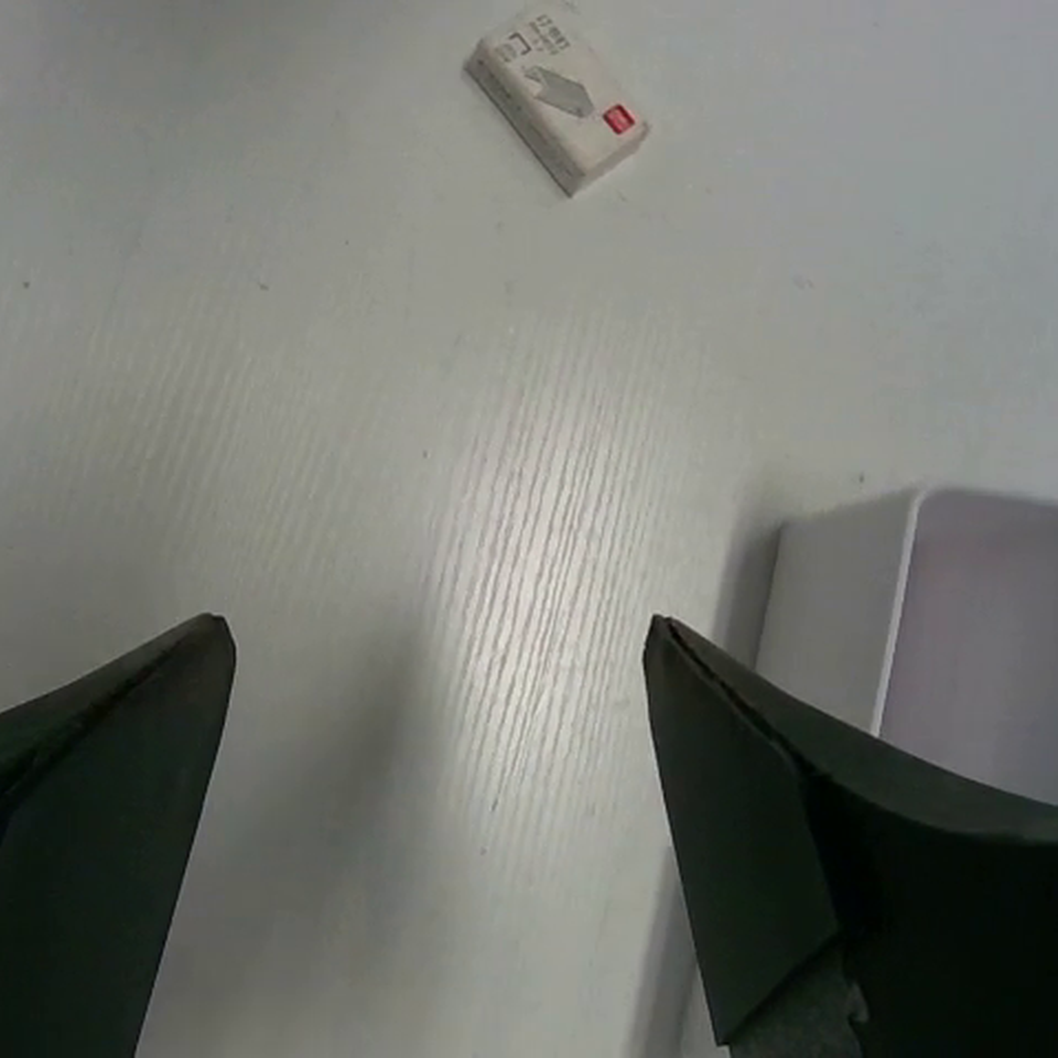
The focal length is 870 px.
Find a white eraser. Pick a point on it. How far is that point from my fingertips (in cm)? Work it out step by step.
Where the fingertips would meet: at (435, 638), depth ≈ 14.9 cm
White eraser: at (538, 67), depth ≈ 27.1 cm
Ahead = object depth - fingertip depth = 27.1 - 14.9 = 12.2 cm
Right of the fingertips ≈ 2.7 cm
Down from the fingertips ≈ -16.7 cm
Total distance = √(ahead² + right² + down²) = √(12.2² + 2.7² + (-16.7)²) = 20.9 cm
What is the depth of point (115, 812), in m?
0.103
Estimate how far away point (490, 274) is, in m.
0.279
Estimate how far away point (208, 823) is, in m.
0.251
